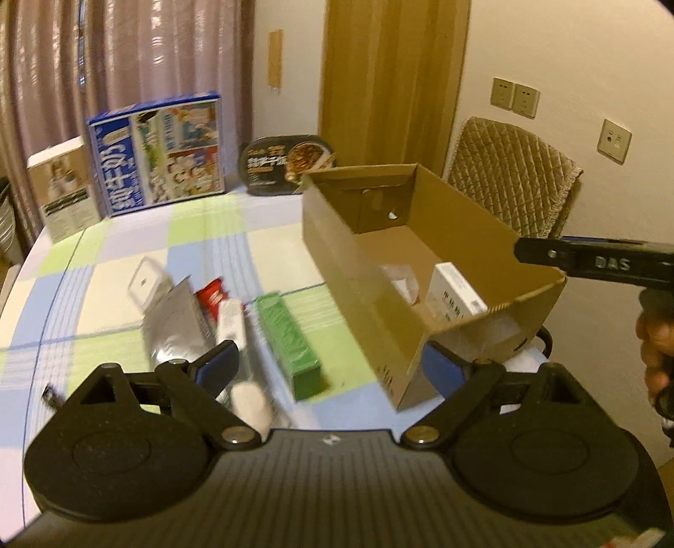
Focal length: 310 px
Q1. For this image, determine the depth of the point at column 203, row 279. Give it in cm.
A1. 44.8 cm.

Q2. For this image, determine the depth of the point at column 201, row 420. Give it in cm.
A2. 6.4 cm.

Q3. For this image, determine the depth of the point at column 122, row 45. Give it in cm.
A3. 90.7 cm.

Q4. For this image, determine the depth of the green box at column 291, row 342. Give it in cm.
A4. 30.2 cm.

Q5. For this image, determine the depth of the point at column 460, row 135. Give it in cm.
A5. 87.9 cm.

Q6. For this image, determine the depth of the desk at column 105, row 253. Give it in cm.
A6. 47.4 cm.

